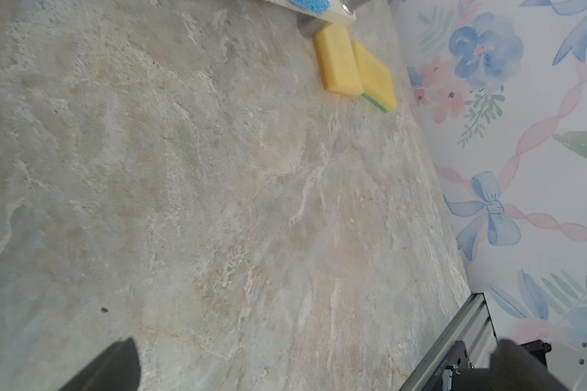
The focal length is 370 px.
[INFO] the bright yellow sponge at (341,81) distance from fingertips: 40.5 cm
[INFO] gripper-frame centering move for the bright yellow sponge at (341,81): 4.2 cm to the right, 5.0 cm down
